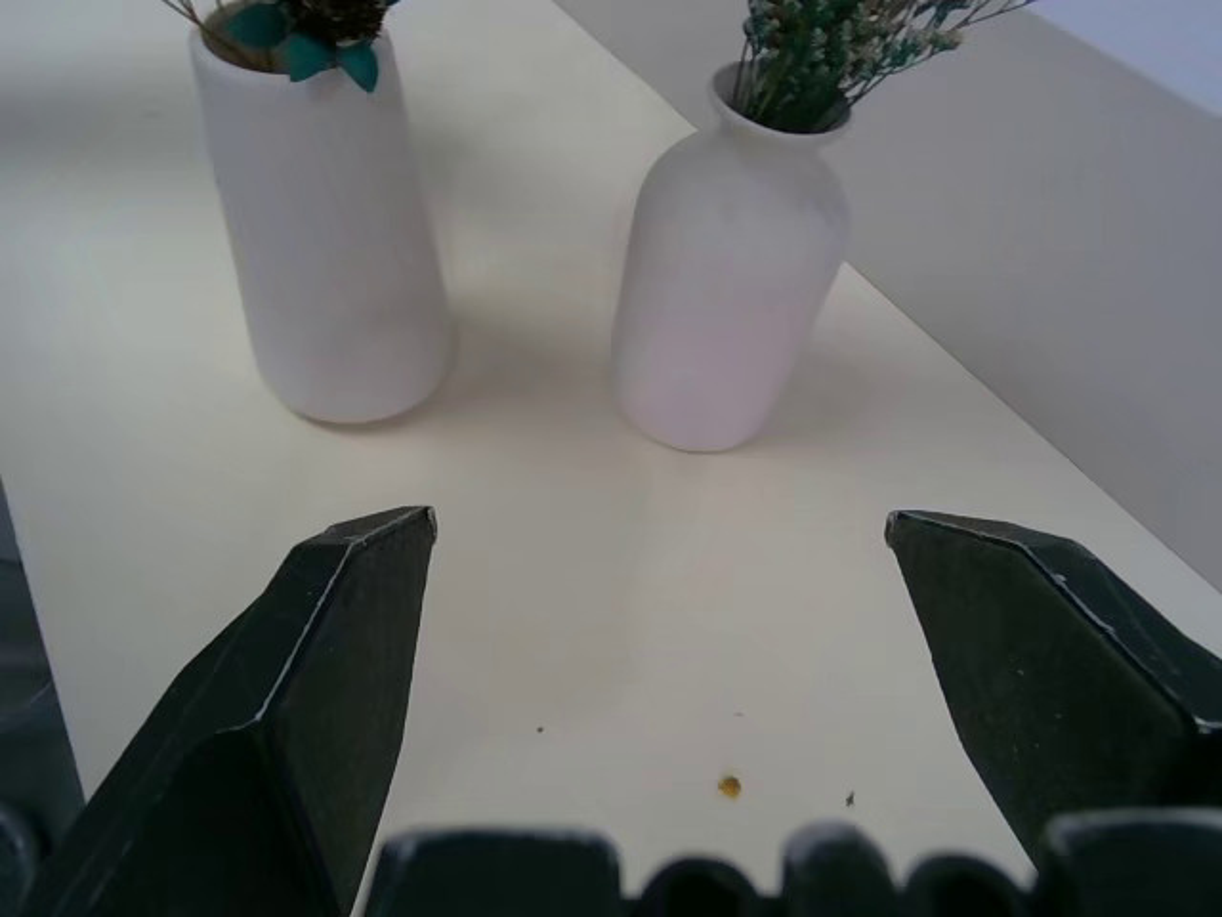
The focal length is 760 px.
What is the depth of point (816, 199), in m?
0.249
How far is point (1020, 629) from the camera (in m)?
0.075
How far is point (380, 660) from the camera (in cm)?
8.0
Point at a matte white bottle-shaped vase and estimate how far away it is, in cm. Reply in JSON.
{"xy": [739, 228], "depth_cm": 24.7}
